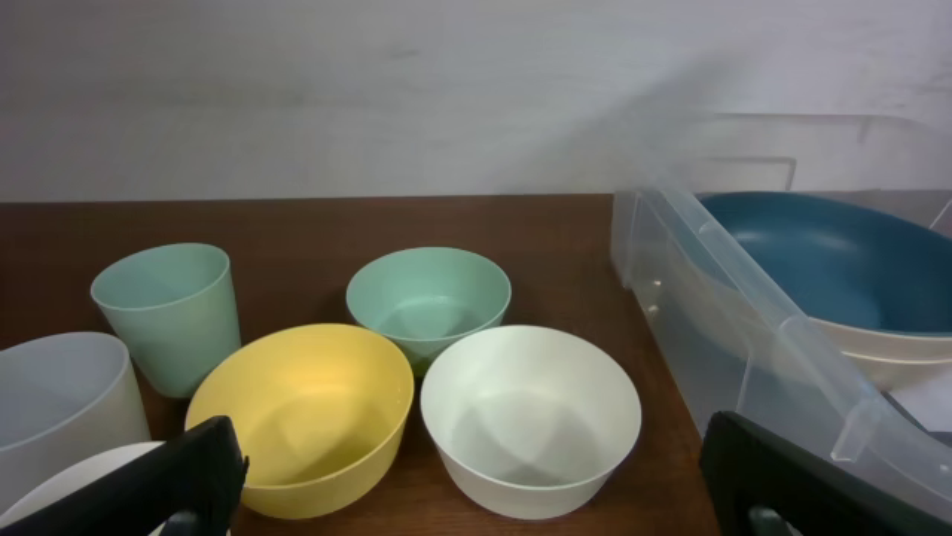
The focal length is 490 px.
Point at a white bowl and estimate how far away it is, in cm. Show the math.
Location: (531, 417)
Opposite edges: (456, 344), (599, 487)
Apparent span = √((599 - 456)² + (487 - 344)²) = 202 px
Actual span ≈ 11.5 cm
Depth = focal length · actual span / apparent span = 490 · 11.5 / 202 = 27.9 cm
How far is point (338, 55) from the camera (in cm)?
53.2
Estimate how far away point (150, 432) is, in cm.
30.0
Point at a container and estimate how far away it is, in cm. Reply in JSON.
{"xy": [744, 329], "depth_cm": 22.8}
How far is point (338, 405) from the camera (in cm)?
31.4
